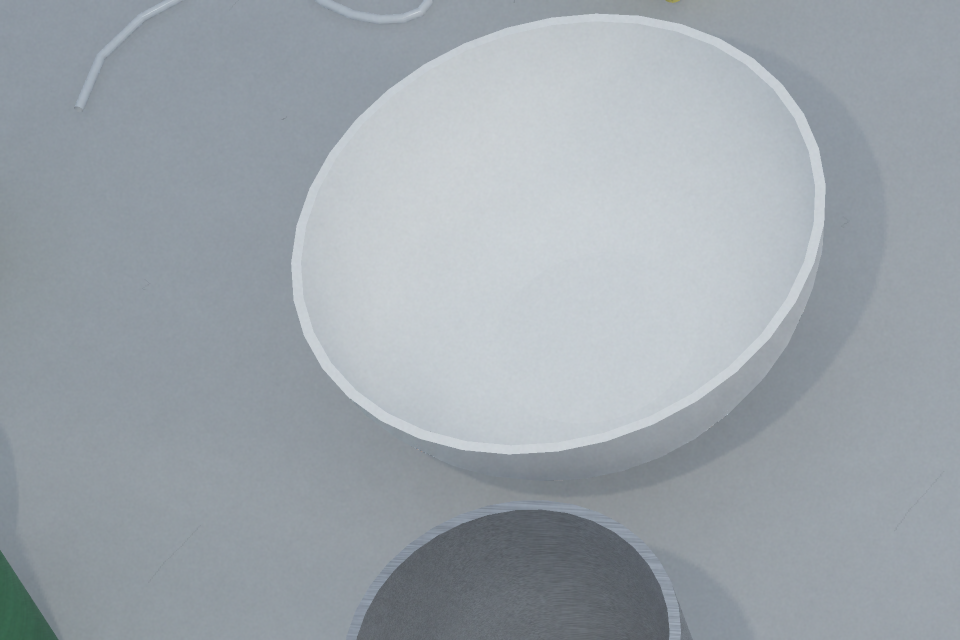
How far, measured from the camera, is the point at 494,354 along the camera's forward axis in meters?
1.080

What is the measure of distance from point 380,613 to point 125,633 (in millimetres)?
130

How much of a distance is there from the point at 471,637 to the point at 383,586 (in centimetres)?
5.2

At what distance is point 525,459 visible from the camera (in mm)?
990

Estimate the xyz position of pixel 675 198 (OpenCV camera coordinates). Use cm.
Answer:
(6.0, -3.7, 108.8)

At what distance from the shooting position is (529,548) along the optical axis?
0.971 meters

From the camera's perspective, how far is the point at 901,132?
1098mm

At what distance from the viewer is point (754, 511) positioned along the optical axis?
3.379ft

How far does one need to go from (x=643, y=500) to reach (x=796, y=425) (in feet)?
0.164

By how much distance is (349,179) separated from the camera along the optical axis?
1.072 m

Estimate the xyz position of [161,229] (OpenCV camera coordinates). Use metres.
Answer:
(-0.102, -0.029, 1.146)

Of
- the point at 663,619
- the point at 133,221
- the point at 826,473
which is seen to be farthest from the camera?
the point at 133,221

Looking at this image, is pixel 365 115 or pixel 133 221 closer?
pixel 365 115

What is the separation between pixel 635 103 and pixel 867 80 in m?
0.079

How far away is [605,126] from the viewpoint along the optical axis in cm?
109.3

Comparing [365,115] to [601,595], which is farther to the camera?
[365,115]

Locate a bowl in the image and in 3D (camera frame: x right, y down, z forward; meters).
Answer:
(562, 245), at (0.025, -0.023, 1.097)

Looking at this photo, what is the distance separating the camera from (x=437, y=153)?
42.93 inches
